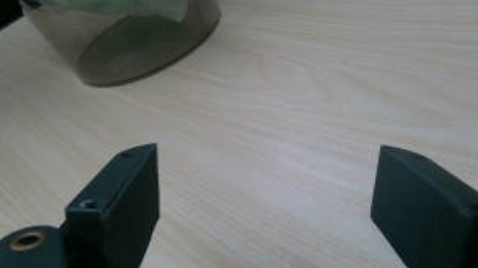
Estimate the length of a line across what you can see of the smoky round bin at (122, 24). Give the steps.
Real size: about 13.8 cm
Opposite edges: (25, 17), (214, 25)
Size in the image = sqrt((214 - 25)^2 + (25 - 17)^2) = 189 px
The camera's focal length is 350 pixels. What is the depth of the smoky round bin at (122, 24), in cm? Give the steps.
Depth = focal length * real size / size in the image = 350 * 13.8 / 189 = 25.6 cm
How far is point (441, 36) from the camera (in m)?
0.195
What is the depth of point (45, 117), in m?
0.276
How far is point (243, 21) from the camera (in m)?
0.283
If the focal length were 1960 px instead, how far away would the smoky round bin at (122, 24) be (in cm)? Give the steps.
Depth = focal length * real size / size in the image = 1960 * 13.8 / 189 = 143.1 cm
